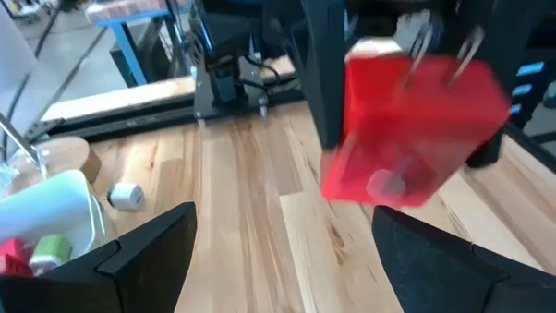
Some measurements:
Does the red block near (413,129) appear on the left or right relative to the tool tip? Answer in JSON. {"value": "right"}
